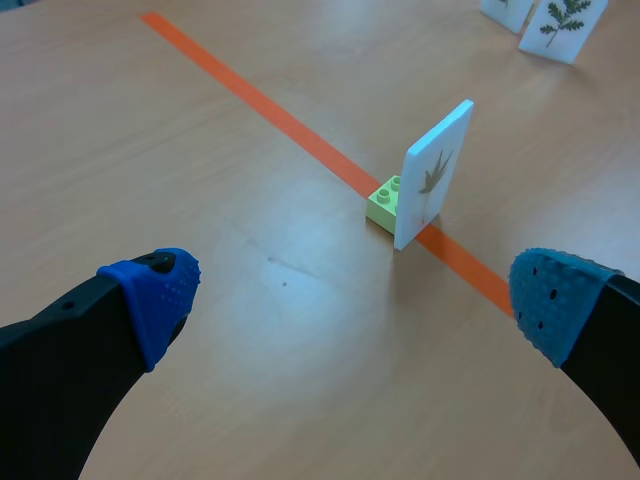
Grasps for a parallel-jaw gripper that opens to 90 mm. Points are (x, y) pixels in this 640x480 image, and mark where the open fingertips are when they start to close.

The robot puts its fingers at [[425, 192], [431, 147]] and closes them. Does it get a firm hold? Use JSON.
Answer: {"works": false, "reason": "finger_hits_object"}

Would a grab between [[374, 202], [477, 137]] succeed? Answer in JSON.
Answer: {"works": true}

